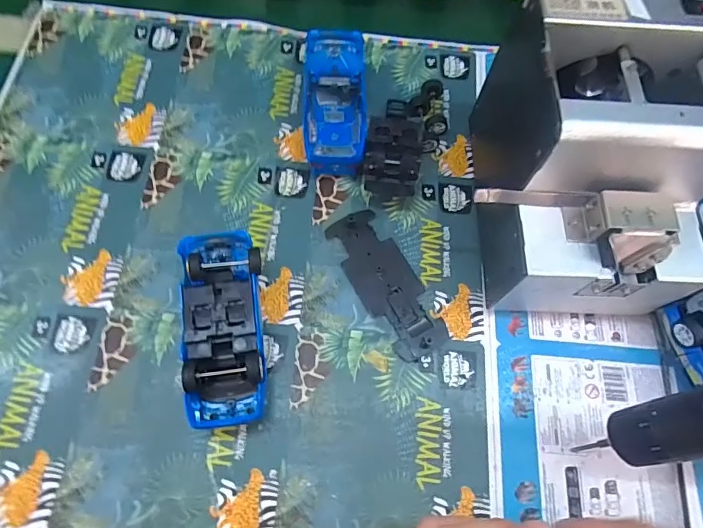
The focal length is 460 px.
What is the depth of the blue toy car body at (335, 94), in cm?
40.2
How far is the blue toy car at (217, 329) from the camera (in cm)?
32.2
